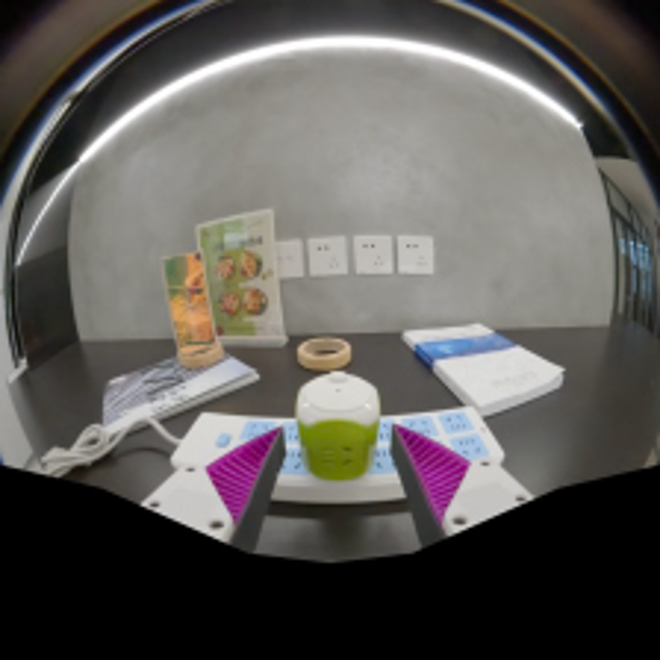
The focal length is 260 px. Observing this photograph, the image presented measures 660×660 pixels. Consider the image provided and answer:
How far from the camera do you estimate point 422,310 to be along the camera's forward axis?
59.7 centimetres

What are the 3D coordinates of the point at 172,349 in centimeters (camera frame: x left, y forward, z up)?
(42.1, 59.4, -5.2)

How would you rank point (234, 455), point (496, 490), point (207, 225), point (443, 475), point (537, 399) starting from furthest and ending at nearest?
1. point (207, 225)
2. point (537, 399)
3. point (234, 455)
4. point (443, 475)
5. point (496, 490)

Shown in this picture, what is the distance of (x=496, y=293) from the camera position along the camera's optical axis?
56.7cm

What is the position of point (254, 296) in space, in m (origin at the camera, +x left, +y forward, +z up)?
(0.171, 0.565, 0.076)

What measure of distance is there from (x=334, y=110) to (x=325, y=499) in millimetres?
744

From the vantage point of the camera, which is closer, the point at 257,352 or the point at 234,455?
the point at 234,455

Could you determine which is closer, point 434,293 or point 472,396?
point 472,396

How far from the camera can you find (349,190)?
52.8 centimetres

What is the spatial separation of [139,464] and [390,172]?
2.337 feet

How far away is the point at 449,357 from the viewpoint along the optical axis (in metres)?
0.41

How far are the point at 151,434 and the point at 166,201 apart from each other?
2.045ft

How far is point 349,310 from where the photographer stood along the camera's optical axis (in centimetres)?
61.0

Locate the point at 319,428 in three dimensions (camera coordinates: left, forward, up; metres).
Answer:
(0.007, 0.159, -0.064)

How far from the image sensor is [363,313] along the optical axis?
0.61 meters

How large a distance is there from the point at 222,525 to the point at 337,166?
25.01 inches

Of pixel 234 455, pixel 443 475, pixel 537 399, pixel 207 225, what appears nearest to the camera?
pixel 443 475

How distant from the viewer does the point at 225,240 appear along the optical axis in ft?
1.75

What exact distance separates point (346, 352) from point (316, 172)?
41.4cm

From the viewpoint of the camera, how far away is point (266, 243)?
1.714 feet

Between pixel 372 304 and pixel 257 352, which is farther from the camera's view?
pixel 372 304

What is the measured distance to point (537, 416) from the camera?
0.819 feet

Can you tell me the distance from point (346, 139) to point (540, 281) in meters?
0.65
